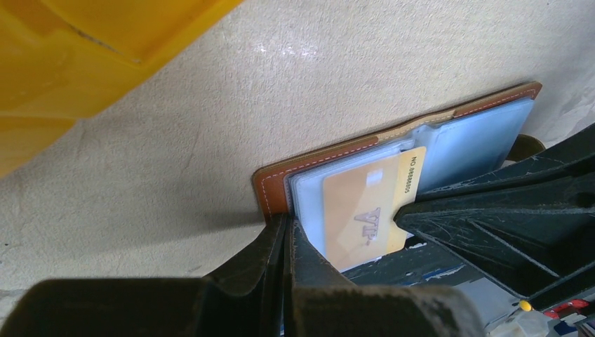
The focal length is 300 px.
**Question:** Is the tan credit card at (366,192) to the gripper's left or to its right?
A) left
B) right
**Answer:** B

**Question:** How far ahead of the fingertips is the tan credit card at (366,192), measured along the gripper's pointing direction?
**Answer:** 11 millimeters.

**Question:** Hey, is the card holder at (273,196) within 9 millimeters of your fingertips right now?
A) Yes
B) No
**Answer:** B

